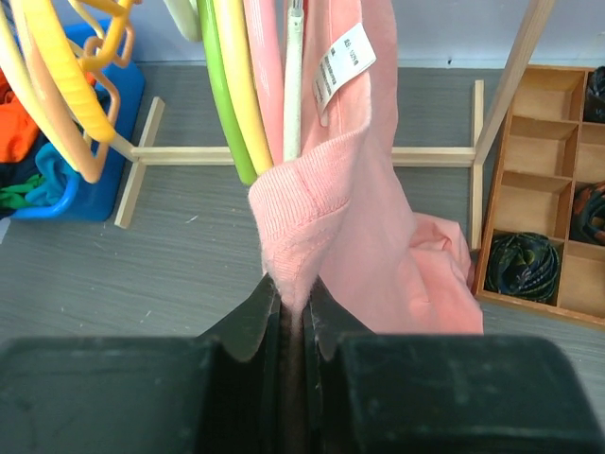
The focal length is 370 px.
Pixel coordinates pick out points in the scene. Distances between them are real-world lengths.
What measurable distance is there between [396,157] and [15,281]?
0.751 metres

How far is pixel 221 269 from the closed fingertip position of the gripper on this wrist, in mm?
479

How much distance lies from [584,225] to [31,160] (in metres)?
0.794

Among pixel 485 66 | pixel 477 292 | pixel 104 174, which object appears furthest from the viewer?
pixel 104 174

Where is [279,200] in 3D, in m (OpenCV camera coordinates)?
(-0.005, -0.009, 0.108)

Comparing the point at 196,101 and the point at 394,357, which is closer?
the point at 394,357

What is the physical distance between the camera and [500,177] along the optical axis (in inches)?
19.37

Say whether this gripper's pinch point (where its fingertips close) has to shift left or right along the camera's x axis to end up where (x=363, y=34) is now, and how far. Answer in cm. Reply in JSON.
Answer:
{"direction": "right", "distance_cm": 2.8}

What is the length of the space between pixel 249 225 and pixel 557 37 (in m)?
0.554

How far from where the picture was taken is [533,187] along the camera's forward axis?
0.510 meters

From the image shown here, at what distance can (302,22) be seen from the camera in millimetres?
136

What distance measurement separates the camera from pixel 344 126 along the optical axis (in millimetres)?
143

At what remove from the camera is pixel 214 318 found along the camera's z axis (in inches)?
23.12

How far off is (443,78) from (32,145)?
0.683m

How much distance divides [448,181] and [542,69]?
0.657 feet

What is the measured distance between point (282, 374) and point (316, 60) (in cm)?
12.6

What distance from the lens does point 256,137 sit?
14.2cm

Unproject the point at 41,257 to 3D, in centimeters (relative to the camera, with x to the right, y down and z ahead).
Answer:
(-50.2, 5.2, 72.0)

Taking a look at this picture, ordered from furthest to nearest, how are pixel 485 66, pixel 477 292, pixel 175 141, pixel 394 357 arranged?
1. pixel 175 141
2. pixel 485 66
3. pixel 477 292
4. pixel 394 357

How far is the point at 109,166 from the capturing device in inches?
26.52

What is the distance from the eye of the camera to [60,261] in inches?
27.75

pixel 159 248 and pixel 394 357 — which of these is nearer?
pixel 394 357

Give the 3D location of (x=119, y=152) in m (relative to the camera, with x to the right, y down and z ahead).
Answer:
(-0.322, -0.142, 0.668)

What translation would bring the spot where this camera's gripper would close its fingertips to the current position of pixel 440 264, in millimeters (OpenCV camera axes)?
(184, 24, 322)

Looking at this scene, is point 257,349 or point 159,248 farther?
point 159,248

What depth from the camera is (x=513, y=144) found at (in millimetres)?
541

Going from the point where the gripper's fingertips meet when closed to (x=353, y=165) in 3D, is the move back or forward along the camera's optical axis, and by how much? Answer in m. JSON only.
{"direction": "back", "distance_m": 0.031}
